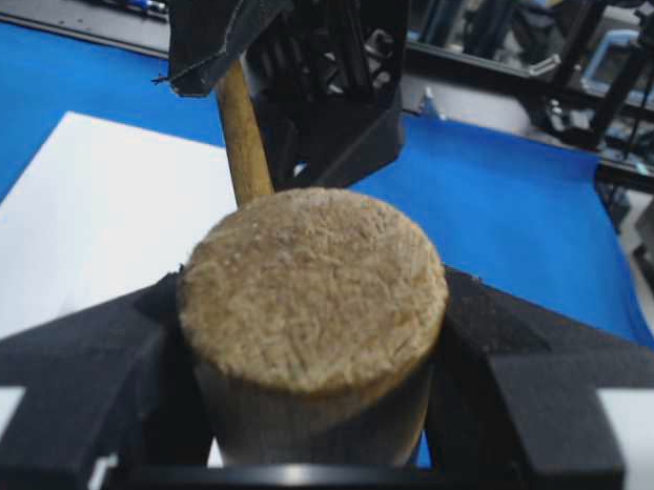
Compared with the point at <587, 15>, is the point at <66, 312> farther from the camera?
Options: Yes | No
No
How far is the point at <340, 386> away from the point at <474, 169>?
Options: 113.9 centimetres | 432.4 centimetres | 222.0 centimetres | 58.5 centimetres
58.5 centimetres
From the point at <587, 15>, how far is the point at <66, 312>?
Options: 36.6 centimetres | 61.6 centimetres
61.6 centimetres
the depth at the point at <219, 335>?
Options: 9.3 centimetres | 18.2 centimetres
9.3 centimetres
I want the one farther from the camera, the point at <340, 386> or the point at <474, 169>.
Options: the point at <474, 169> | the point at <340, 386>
the point at <474, 169>
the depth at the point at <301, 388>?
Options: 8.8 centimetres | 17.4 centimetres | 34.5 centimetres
8.8 centimetres
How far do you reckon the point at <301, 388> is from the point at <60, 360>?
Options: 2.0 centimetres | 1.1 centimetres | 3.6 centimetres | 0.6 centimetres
3.6 centimetres
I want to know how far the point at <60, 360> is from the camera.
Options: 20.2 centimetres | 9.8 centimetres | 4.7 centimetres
9.8 centimetres
